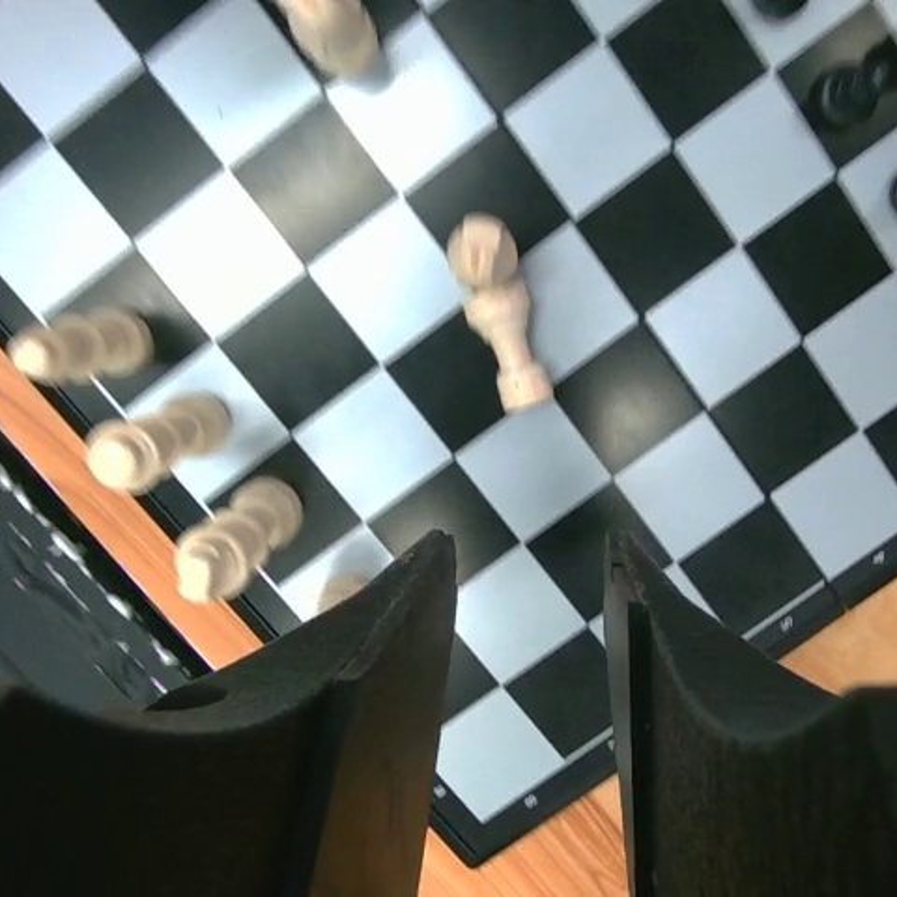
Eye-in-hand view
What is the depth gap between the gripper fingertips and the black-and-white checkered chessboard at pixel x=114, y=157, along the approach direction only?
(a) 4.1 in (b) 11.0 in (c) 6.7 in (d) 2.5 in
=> a
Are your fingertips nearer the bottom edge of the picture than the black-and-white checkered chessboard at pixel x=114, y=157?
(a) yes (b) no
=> a
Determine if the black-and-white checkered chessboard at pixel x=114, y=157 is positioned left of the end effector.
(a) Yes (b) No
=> a
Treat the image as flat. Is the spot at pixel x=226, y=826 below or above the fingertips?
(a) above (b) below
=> b
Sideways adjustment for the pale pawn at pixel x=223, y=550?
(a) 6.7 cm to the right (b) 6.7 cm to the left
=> b
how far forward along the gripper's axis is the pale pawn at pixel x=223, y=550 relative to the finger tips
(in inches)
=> 0.5 in.
